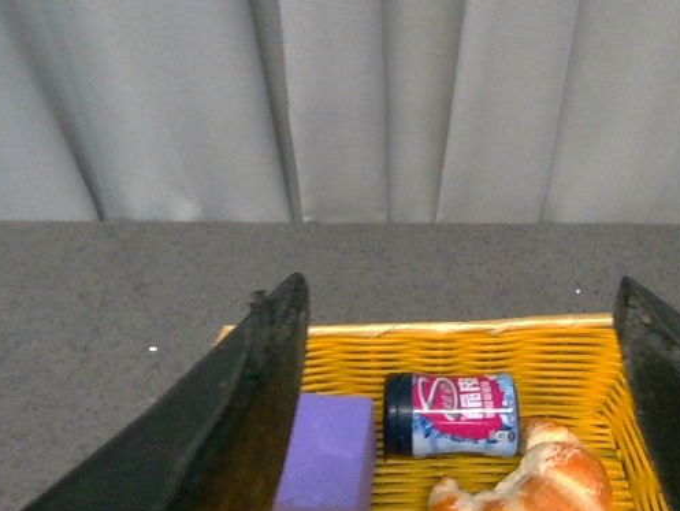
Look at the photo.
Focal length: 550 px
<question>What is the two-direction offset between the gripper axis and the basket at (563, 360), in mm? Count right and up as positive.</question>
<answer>92, -199</answer>
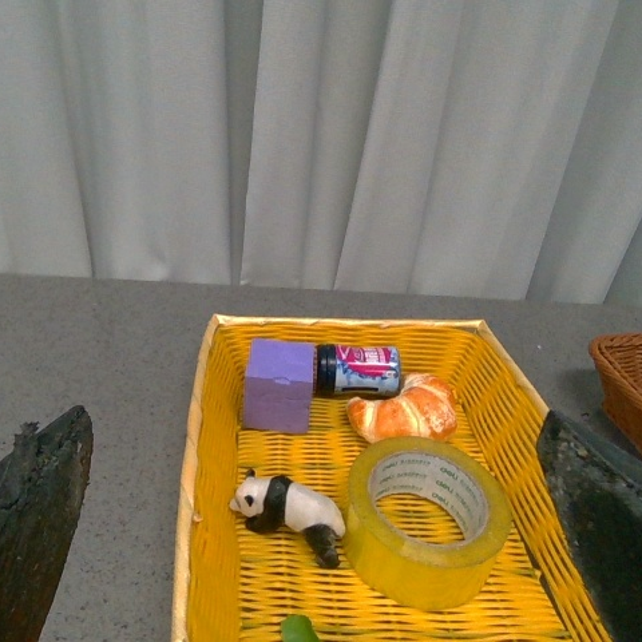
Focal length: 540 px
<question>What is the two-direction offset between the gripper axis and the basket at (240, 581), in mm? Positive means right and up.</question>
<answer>-24, -257</answer>
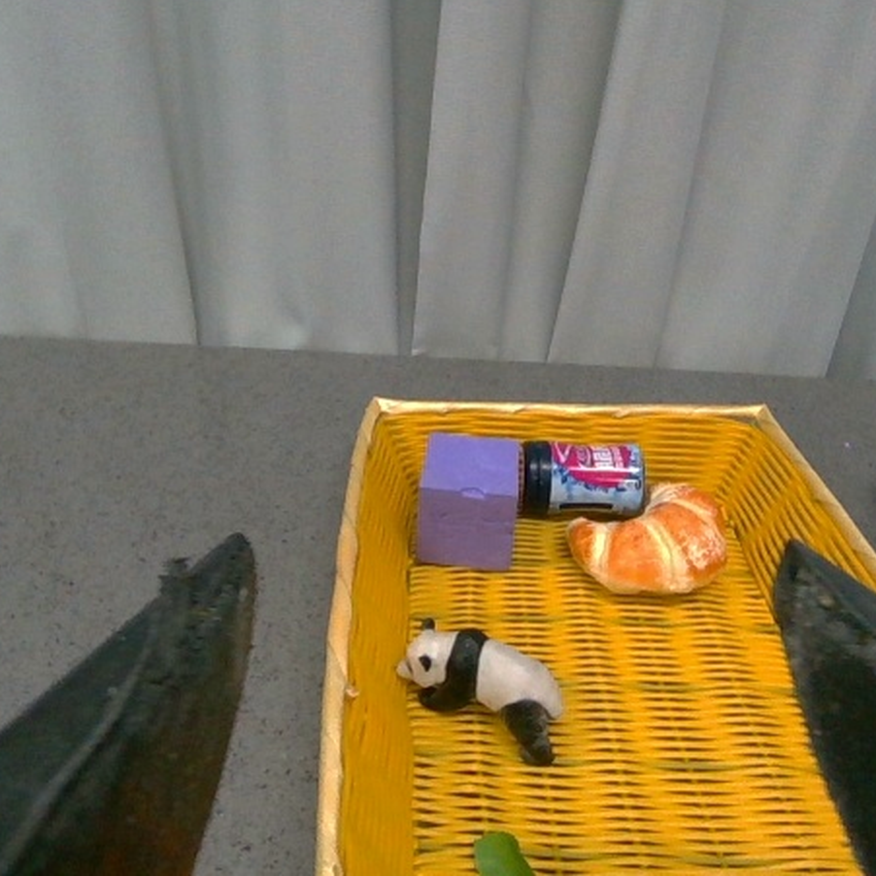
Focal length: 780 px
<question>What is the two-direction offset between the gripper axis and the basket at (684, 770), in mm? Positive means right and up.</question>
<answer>109, -262</answer>
